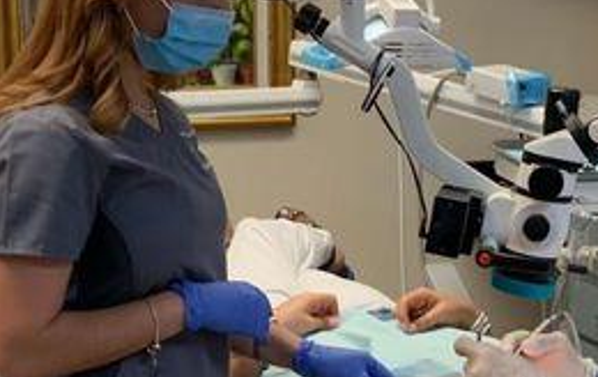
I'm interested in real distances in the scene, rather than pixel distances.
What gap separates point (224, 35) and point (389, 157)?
211cm

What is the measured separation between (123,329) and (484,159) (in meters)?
2.35

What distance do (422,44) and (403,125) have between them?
172mm

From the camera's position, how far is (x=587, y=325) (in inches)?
129

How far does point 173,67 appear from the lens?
4.57ft

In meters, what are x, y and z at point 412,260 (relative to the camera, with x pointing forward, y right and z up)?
(3.51, 0.33, -0.21)

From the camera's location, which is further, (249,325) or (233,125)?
(233,125)

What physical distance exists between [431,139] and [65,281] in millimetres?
500

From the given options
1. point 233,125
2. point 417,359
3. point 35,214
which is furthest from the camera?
point 233,125

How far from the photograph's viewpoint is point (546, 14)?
11.7 feet

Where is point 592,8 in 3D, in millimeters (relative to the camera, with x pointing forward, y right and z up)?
(3608, 894, 551)

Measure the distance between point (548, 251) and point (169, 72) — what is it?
49 centimetres

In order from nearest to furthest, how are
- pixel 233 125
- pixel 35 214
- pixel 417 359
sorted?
pixel 35 214, pixel 417 359, pixel 233 125

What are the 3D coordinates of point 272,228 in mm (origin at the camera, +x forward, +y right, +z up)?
(2399, -52, -80)

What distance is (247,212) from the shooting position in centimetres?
336

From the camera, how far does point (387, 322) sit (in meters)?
2.01

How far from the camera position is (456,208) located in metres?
1.39

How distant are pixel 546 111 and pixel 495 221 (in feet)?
0.48

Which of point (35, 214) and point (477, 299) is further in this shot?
point (477, 299)

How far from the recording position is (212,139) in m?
3.28

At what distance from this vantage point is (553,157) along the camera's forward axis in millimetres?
1322

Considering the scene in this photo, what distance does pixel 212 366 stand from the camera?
1.46m

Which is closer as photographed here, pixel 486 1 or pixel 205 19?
pixel 205 19
